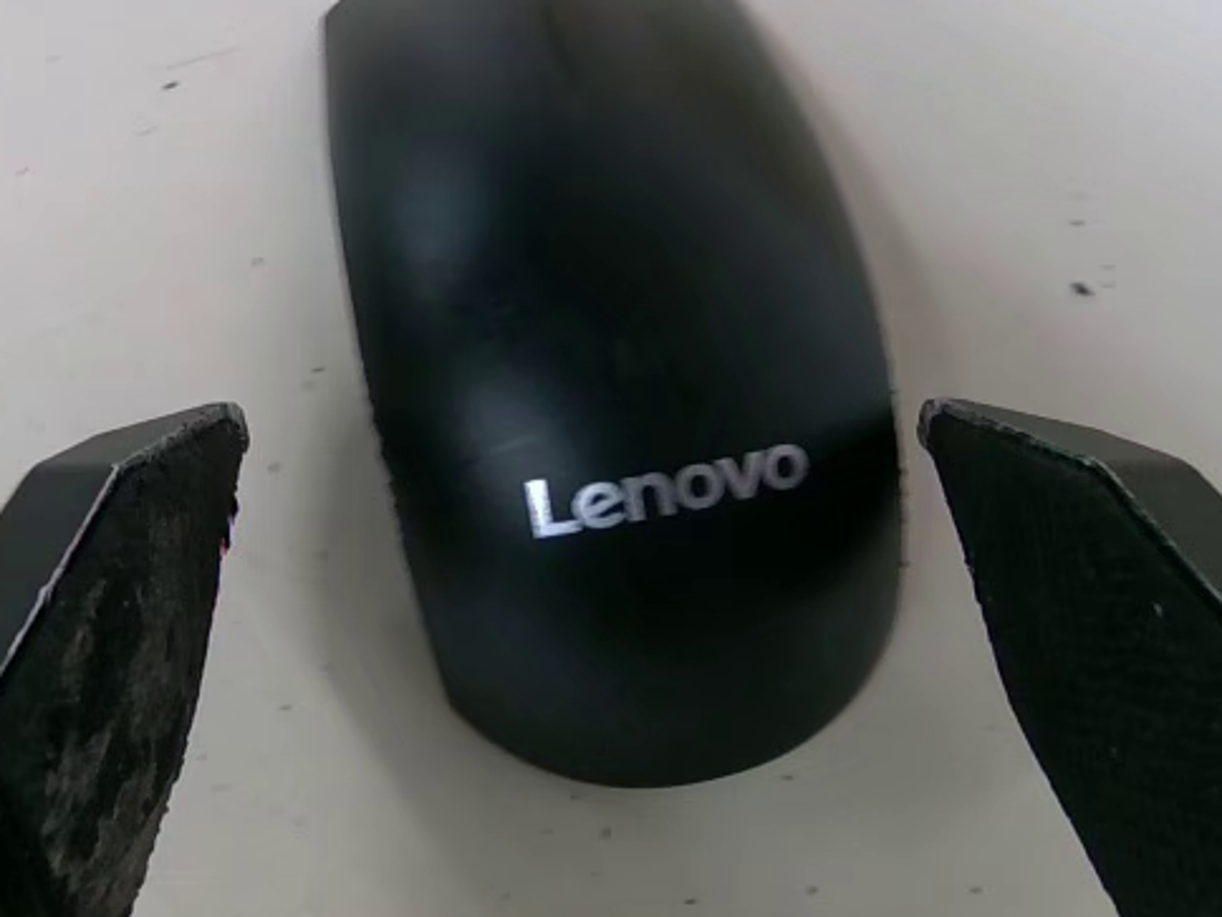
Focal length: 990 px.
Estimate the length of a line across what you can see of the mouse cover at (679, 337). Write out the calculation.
Actual span ≈ 5.7 cm
Endpoints: (373, 409), (874, 292)
Span in the image = √((874 − 373)² + (409 − 292)²) = 514 px
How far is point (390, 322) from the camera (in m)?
0.106
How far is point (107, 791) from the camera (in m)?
0.066
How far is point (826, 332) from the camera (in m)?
0.100
